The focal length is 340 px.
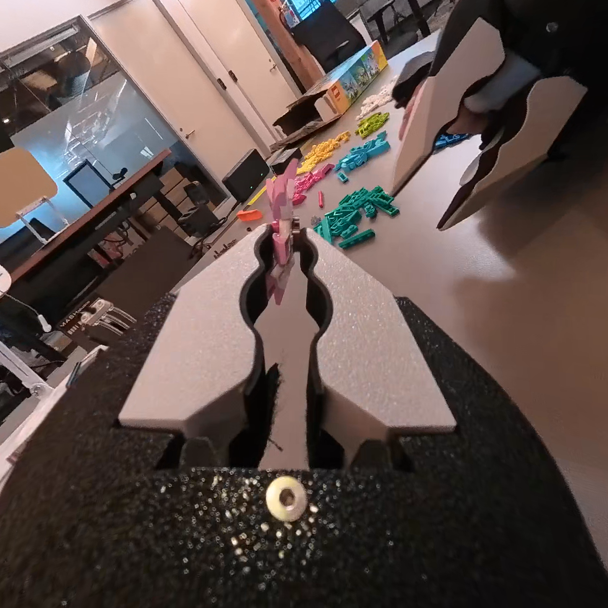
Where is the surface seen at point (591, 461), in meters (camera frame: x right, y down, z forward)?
(0.091, 0.049, 0.121)

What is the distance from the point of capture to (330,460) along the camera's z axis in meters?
0.172

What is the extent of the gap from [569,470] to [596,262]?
96 millimetres

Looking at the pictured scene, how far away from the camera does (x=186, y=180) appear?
159.16 inches

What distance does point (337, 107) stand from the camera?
66.4 centimetres

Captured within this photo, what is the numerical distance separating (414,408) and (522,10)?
218 millimetres

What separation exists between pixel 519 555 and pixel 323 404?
0.036 metres

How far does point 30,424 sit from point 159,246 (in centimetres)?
33.3

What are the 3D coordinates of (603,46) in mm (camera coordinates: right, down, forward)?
(155, -136, 171)

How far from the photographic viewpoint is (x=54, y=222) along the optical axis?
302.9 centimetres

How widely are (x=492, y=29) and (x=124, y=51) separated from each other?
4.721 meters

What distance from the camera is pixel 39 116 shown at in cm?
301.6

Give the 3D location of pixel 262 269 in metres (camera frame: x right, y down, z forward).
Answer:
(-0.014, -0.012, 0.104)

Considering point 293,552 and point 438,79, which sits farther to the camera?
point 438,79

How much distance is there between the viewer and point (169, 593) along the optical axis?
4.5 cm

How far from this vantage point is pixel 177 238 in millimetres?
632

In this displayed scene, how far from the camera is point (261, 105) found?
457.6 centimetres

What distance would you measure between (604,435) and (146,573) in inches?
5.54

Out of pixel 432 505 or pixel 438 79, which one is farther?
pixel 438 79

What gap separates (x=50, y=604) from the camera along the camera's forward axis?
43 mm
